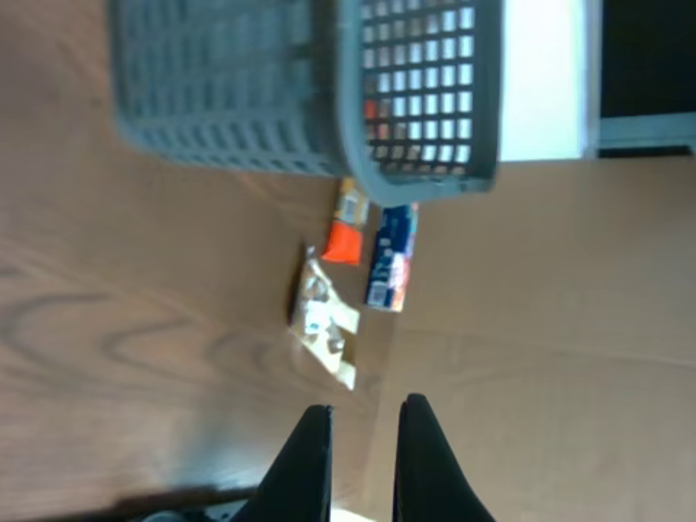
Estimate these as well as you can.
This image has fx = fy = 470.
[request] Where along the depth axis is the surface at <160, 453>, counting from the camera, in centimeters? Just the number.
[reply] 51.2
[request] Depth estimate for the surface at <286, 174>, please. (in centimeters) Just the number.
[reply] 68.3
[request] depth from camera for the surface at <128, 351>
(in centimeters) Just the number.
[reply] 46.7
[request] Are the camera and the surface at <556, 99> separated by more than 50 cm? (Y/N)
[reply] Y.
